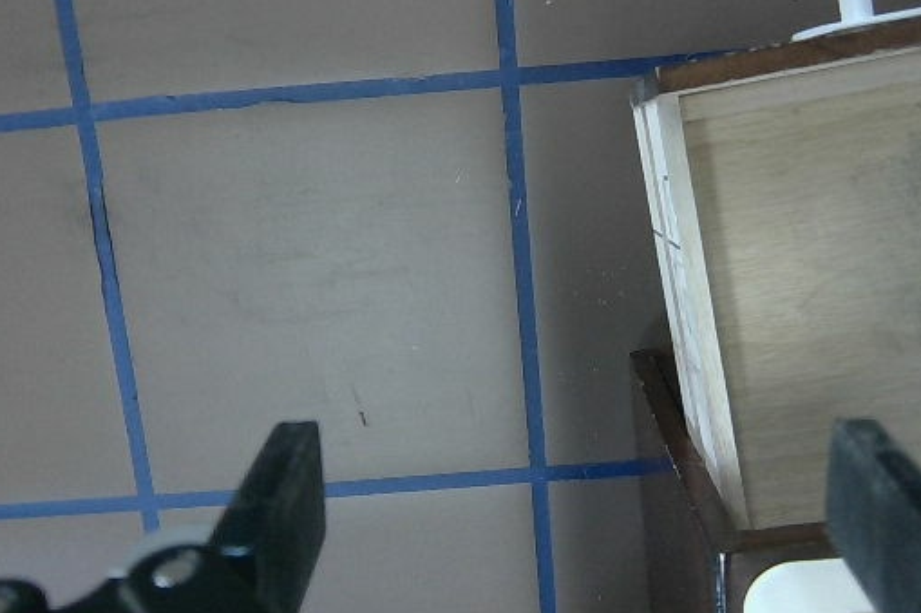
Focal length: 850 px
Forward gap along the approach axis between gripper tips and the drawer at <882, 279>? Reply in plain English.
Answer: In the gripper's forward direction, the gap from the tips to the drawer at <882, 279> measures 205mm.
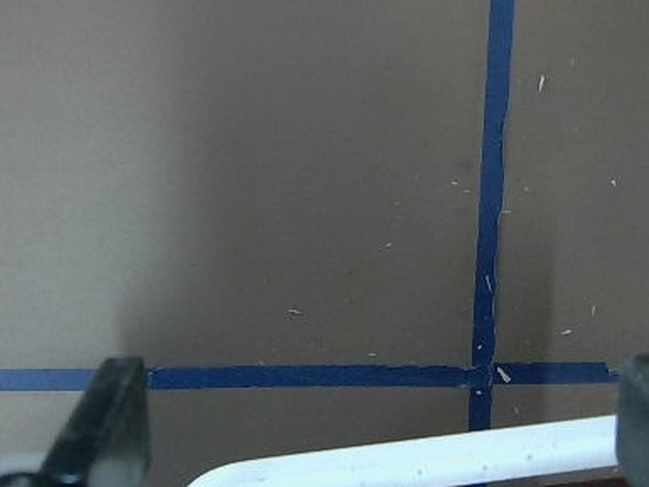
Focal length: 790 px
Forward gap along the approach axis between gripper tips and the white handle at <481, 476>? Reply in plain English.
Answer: In the gripper's forward direction, the gap from the tips to the white handle at <481, 476> measures 20mm.
